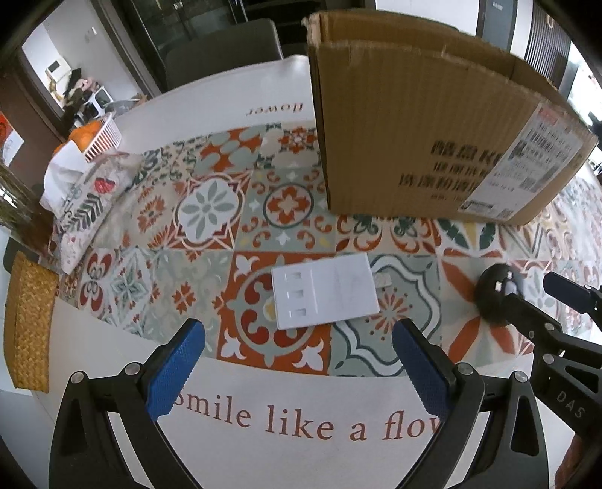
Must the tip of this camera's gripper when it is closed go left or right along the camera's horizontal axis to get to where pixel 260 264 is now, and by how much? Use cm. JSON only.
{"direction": "left", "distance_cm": 3.3}

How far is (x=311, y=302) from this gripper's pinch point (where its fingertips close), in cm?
3.6

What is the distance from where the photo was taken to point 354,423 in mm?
139

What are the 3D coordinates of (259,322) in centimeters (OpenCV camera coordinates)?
(-3.2, 5.5, 18.2)

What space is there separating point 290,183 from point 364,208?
86mm

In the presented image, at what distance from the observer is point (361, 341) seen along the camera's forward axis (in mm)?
164

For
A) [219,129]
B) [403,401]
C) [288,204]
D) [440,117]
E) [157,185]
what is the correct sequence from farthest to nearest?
[219,129] > [157,185] > [288,204] > [403,401] > [440,117]

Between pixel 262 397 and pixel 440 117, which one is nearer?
pixel 440 117

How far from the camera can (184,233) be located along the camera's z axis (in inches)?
9.10

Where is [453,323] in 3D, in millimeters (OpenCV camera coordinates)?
(128, 56, 154)

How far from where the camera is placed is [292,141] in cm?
25.9

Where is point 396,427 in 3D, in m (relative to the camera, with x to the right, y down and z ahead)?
(0.076, 0.133, 0.131)

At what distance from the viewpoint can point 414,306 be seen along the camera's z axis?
16.7 centimetres

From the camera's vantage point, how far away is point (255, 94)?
330mm

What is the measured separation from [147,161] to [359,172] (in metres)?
0.356

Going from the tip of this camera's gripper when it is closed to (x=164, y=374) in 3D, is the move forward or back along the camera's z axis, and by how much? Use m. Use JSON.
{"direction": "back", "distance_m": 0.062}

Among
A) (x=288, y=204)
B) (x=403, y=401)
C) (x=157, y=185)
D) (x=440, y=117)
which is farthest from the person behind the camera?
(x=157, y=185)

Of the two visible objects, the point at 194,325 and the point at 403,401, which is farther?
the point at 403,401

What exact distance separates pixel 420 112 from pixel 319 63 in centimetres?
5.9

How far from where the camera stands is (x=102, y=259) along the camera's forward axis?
24.5 cm

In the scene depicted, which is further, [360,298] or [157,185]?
[157,185]

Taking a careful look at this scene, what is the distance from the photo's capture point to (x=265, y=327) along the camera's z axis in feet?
0.590

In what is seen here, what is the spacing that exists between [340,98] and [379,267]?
13.3 cm

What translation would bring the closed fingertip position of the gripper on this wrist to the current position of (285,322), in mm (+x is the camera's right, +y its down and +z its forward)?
(-9, 13, 31)

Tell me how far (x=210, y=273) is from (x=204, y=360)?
0.265 ft

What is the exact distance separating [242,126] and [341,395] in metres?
0.345

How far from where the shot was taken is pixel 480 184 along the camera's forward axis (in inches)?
5.17
